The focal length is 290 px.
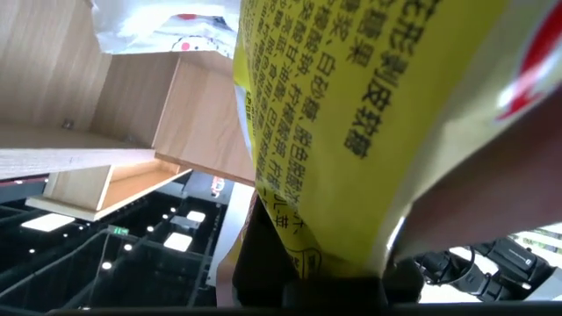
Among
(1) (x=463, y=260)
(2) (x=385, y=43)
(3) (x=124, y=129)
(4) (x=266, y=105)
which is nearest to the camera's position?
(2) (x=385, y=43)

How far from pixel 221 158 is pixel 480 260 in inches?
23.64

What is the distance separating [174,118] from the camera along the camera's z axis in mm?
715

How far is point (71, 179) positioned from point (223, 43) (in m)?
0.527

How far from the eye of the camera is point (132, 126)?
0.676m

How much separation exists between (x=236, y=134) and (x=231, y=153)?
0.050 metres

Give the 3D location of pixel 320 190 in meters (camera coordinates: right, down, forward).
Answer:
(0.009, 0.008, 0.063)

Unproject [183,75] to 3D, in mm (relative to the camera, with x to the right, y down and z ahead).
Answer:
(-243, -203, 711)

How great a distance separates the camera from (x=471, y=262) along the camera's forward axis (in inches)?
20.07

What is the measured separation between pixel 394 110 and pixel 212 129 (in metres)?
0.720

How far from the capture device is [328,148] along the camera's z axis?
0.193ft

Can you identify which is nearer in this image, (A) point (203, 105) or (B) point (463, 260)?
(B) point (463, 260)

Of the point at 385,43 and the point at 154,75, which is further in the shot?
the point at 154,75

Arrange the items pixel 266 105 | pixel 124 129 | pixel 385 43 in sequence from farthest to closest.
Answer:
pixel 124 129
pixel 266 105
pixel 385 43

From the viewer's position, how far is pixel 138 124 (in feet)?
2.227

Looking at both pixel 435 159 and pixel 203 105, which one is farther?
pixel 203 105

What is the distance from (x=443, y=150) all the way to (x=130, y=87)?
0.746 m

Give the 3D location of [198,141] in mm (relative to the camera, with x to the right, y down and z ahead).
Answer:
(-209, -38, 734)

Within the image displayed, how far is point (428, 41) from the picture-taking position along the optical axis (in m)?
0.044

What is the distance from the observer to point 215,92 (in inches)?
28.85

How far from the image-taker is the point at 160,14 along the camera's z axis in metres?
0.277

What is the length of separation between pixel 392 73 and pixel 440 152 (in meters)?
0.015

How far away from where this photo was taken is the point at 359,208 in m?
0.058
